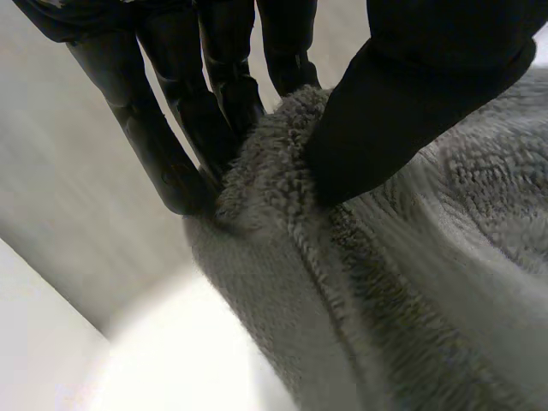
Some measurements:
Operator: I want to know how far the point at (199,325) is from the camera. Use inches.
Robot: 15.0 inches.
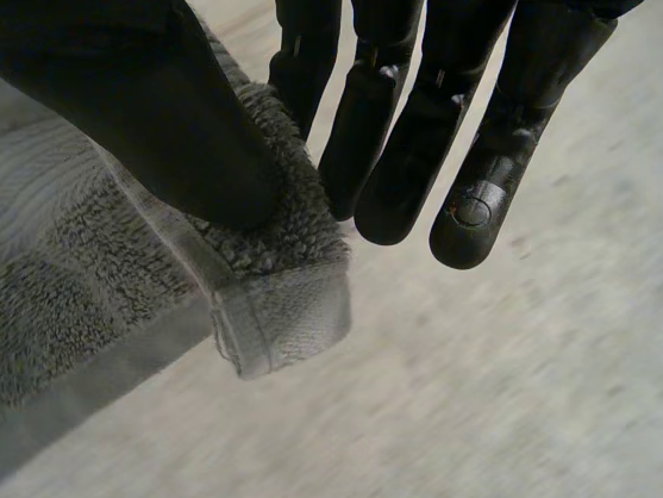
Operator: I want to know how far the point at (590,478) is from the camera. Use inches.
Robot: 24.8 inches.
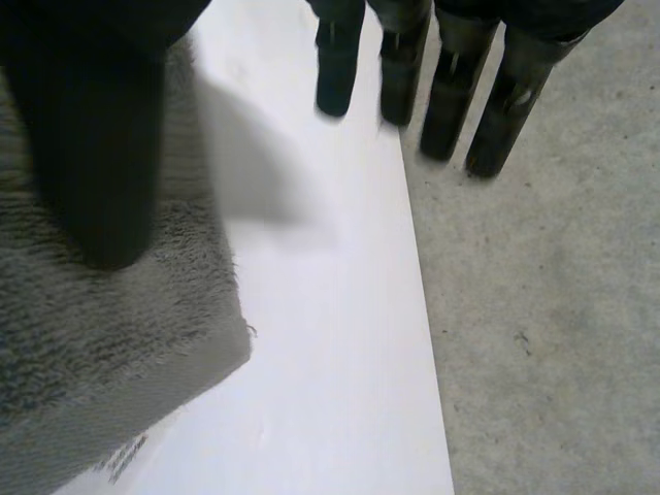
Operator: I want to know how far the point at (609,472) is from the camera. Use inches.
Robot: 17.2 inches.
